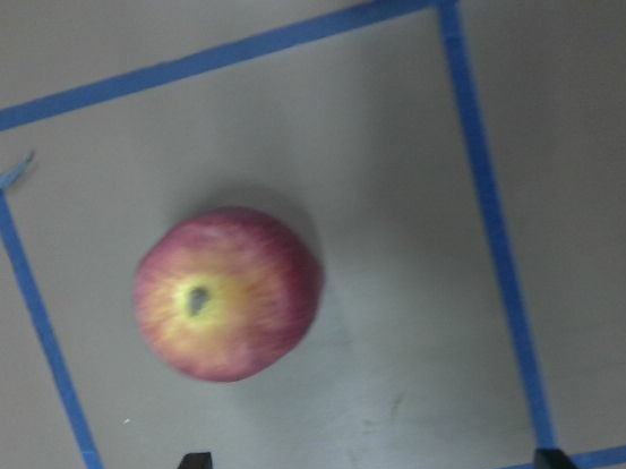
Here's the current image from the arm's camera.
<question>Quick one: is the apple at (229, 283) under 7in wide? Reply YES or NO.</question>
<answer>YES</answer>
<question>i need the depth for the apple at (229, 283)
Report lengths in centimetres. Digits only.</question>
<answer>22.2</answer>
